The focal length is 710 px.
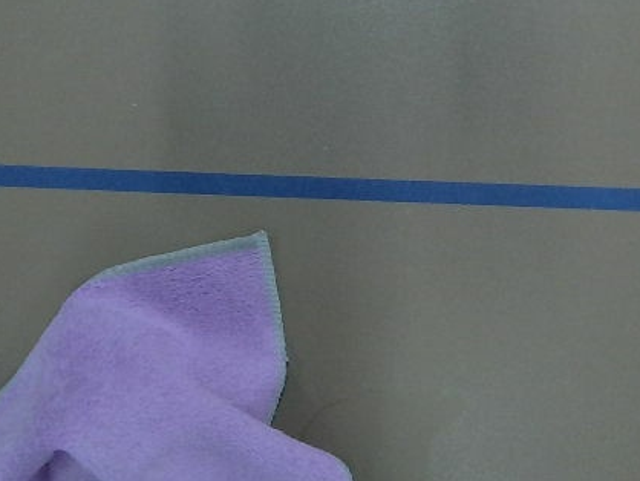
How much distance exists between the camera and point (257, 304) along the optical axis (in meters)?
0.330

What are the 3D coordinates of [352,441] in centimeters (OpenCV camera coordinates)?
(1.5, 9.4, 33.0)

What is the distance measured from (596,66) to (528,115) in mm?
37

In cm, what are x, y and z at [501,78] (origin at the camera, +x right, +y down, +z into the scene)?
(8.2, -7.3, 32.0)

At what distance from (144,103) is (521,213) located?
0.181 metres

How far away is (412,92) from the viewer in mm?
323

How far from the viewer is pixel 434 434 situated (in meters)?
0.326

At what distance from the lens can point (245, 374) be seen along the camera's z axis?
1.053 feet

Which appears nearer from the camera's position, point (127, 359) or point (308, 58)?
point (127, 359)

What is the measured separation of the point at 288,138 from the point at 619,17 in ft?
0.520

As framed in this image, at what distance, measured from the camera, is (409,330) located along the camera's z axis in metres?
0.326

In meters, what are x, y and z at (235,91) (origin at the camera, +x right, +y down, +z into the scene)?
(-0.039, -0.069, 0.329)

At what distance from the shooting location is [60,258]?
0.338m

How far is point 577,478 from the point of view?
12.66 inches

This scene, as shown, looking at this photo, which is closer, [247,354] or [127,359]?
[127,359]

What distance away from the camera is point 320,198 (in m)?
0.328

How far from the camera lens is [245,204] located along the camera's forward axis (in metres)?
0.330

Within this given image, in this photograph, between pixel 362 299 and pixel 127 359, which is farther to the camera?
pixel 362 299

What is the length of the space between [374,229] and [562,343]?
0.331 feet

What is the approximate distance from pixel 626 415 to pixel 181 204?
0.745 ft

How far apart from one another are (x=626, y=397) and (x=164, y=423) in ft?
0.673
